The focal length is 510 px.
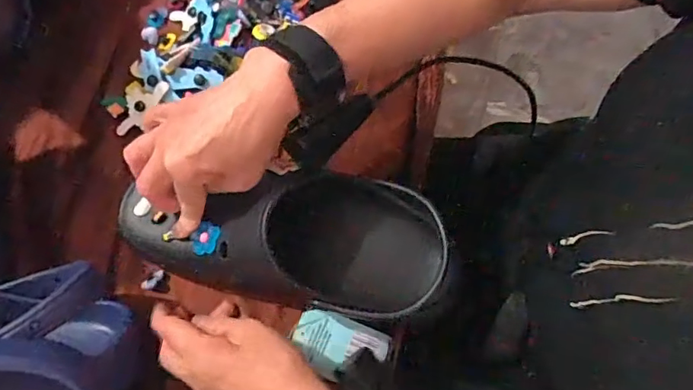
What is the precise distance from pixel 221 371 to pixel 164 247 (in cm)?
11.6

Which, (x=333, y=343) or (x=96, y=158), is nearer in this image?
(x=333, y=343)

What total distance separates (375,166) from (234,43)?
17.9 centimetres

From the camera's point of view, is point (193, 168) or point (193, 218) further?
point (193, 218)

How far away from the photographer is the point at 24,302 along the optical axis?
392 mm

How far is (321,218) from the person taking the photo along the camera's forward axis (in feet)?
1.309

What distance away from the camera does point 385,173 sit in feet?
1.588

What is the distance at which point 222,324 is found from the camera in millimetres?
379

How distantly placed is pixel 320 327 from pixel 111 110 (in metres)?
0.284

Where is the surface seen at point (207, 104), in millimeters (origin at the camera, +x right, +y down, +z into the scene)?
(-94, -61, 348)

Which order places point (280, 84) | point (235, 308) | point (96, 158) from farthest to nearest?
1. point (96, 158)
2. point (235, 308)
3. point (280, 84)

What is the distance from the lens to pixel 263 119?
1.124 ft

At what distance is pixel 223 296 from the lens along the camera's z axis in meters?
0.436

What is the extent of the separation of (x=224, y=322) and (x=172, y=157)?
0.425 feet

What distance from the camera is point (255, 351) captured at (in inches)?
13.92

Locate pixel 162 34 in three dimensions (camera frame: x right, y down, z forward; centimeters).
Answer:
(-18.9, -16.4, 52.7)

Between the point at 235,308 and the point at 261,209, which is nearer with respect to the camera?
the point at 261,209

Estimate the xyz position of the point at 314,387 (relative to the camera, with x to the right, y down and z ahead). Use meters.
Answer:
(-0.022, 0.131, 0.351)

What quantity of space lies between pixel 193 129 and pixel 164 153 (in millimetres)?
25

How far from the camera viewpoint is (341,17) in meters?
0.348

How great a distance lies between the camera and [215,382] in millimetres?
354

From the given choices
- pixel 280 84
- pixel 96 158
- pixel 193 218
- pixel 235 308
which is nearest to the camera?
pixel 280 84

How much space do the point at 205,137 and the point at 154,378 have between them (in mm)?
218
